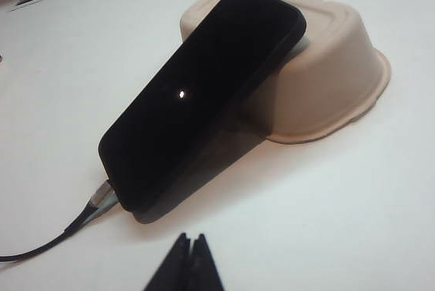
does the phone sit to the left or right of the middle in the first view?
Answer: Left
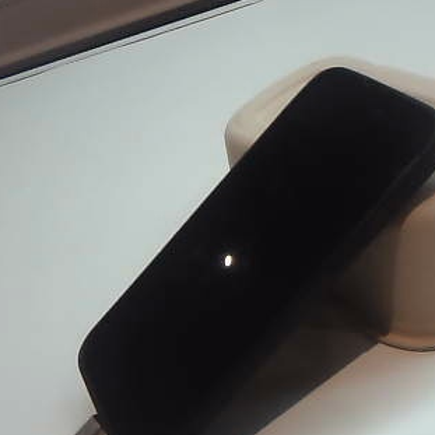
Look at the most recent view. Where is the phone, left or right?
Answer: Right
